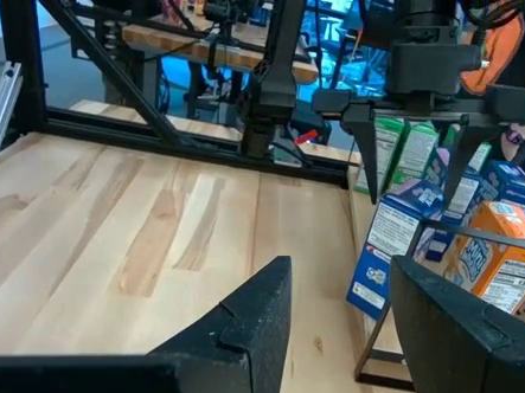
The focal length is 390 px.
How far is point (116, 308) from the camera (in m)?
0.368
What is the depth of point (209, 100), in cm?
270.0
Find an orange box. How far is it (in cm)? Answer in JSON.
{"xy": [498, 271], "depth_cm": 32.5}
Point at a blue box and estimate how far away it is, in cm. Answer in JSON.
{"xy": [408, 205], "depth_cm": 32.0}
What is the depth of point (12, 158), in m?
0.543
